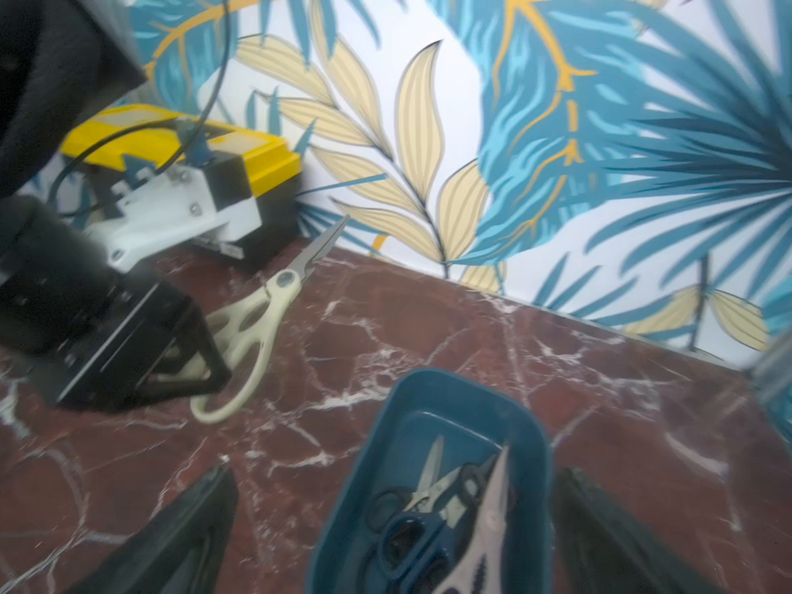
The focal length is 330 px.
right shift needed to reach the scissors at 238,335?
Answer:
No.
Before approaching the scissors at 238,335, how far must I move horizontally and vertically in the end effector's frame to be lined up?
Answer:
11.9 cm to the left / 5.5 cm down.
